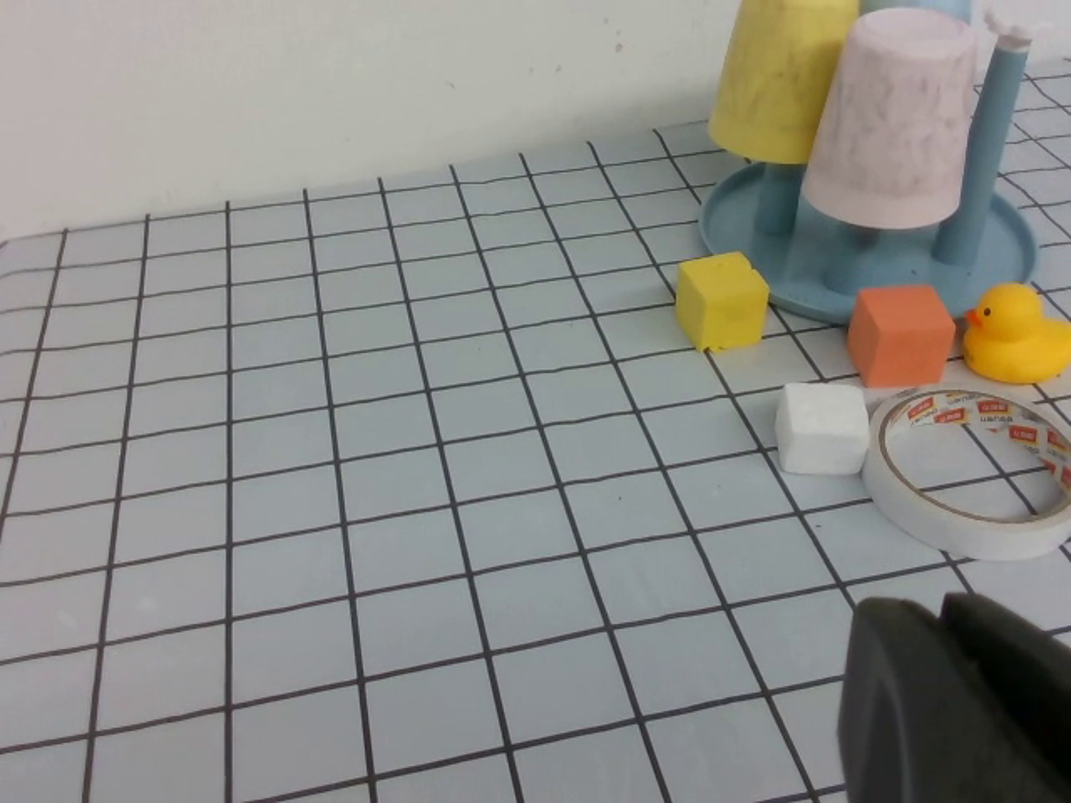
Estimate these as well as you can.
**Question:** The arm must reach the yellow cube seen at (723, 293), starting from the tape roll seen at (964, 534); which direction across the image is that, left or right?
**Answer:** Left

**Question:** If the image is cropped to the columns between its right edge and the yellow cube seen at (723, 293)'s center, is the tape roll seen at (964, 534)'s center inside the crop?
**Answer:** Yes

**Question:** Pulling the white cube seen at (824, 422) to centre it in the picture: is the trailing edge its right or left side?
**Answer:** Right

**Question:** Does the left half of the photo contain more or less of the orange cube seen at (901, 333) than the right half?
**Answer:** Less

